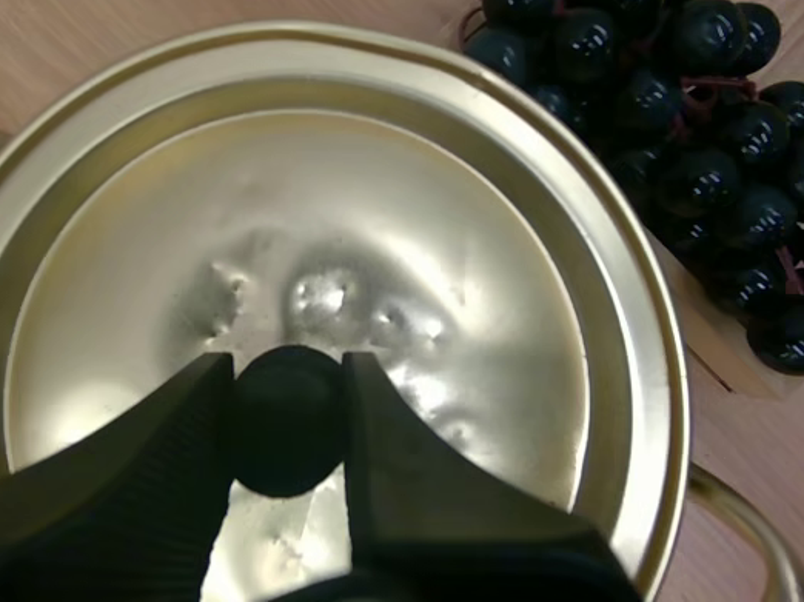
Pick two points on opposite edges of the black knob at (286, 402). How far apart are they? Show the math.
Real size ≈ 2.9 cm
Opposite edges: (286, 347), (286, 498)
Apparent size = 498 − 347 = 151 px
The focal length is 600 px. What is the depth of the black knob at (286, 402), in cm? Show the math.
Distance from the camera = focal length × real size / apparent size = 600 × 2.9 / 151 = 11.5 cm
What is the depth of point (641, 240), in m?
0.133
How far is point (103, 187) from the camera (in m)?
0.138
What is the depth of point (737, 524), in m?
0.123
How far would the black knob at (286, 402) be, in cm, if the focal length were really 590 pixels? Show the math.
Distance from the camera = focal length × real size / apparent size = 590 × 2.9 / 151 = 11.3 cm
